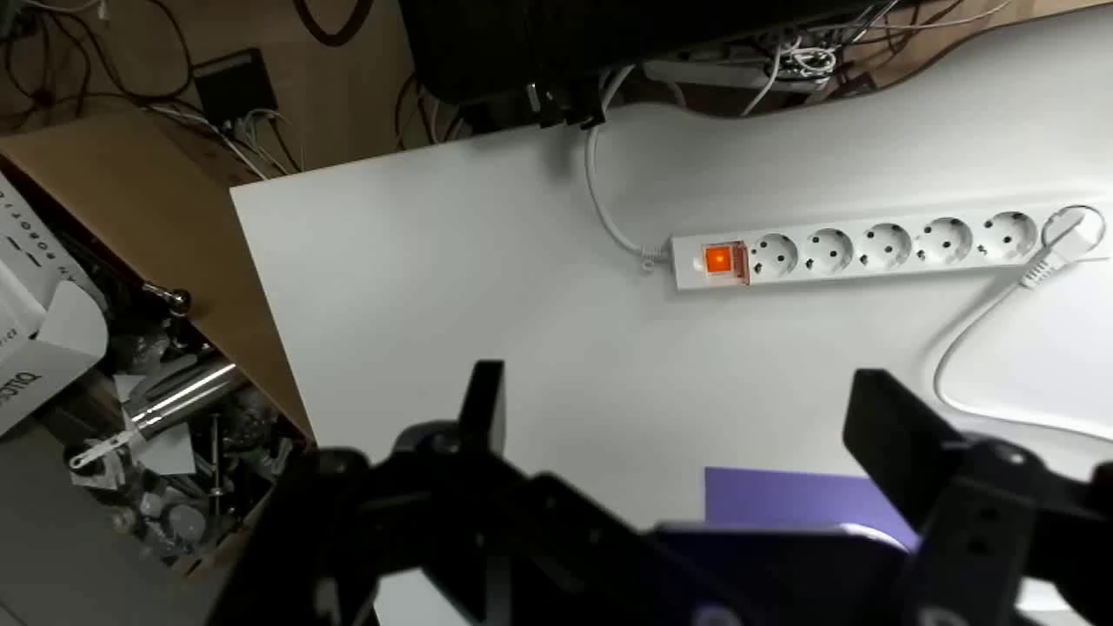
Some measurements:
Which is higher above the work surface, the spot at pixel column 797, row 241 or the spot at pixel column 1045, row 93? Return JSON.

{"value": "spot at pixel column 797, row 241"}

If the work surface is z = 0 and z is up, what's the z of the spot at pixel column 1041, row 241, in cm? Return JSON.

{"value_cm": 3.8}

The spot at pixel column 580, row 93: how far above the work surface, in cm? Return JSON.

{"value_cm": 4.0}

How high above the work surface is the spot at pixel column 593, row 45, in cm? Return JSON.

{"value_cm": 6.7}

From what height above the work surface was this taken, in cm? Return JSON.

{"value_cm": 59.0}

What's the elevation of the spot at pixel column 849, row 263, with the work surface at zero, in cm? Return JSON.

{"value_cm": 3.7}

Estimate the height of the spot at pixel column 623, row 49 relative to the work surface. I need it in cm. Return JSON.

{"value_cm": 6.7}

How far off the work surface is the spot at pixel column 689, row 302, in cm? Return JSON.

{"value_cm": 0.0}

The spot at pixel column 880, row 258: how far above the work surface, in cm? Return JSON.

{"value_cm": 2.2}

